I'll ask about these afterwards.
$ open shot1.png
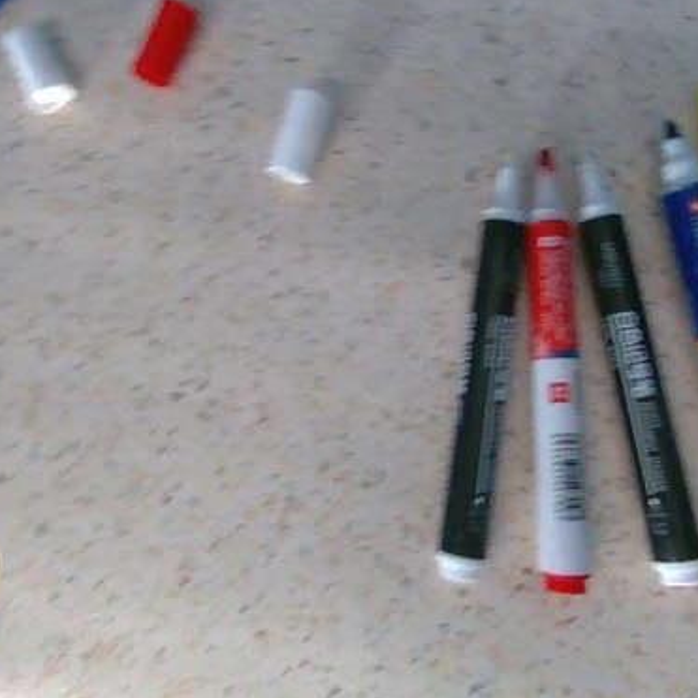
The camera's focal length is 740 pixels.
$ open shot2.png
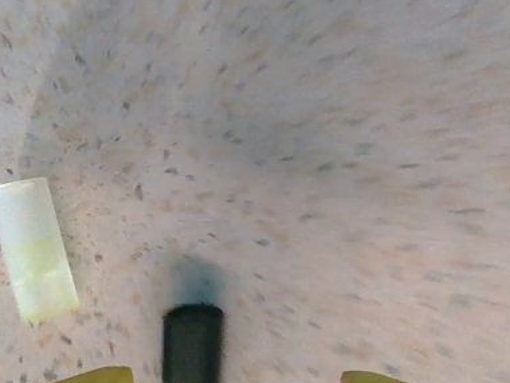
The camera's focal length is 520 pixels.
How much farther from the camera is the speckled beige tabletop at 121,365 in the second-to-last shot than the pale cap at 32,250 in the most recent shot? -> 0.123 meters.
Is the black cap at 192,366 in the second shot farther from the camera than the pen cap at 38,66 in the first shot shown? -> No.
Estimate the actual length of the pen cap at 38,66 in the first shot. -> ~0.036 meters.
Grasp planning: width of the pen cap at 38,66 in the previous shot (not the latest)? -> ~0.023 meters.
